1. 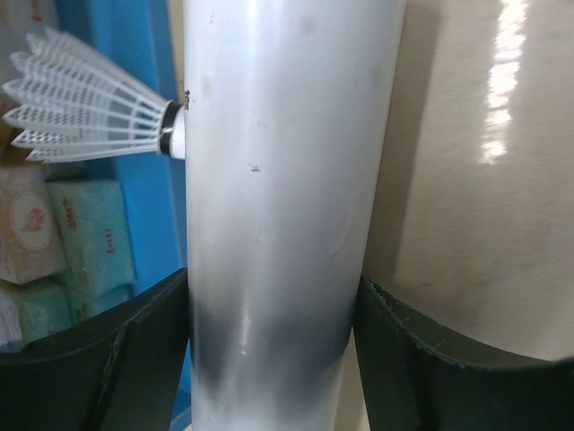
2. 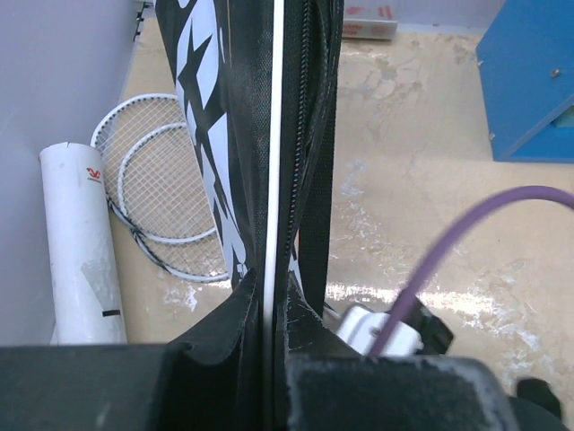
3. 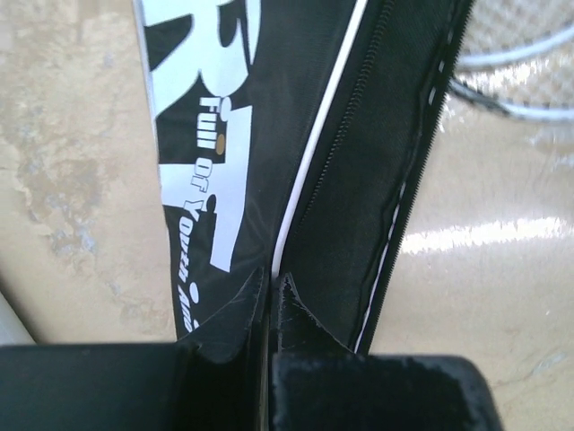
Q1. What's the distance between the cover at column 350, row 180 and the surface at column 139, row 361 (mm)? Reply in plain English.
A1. I'd say 207 millimetres.

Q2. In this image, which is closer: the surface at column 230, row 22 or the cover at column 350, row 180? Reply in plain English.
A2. Going with the surface at column 230, row 22.

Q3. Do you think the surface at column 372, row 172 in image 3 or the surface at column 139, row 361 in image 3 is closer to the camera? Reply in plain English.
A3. The surface at column 139, row 361 in image 3 is closest.

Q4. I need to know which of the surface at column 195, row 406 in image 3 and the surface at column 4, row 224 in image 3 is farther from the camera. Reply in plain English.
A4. The surface at column 4, row 224 in image 3 is deeper.

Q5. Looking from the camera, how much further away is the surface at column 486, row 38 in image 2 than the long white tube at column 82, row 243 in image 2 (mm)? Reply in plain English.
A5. That's about 118 millimetres.

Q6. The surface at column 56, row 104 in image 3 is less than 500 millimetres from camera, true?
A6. yes

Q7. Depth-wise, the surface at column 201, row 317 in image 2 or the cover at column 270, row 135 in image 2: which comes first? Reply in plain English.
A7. That's the cover at column 270, row 135 in image 2.

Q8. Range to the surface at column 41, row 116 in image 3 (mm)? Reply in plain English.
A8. Maybe 267 millimetres.

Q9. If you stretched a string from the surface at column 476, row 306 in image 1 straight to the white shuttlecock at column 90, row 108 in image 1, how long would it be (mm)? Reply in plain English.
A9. Estimated: 174 millimetres.

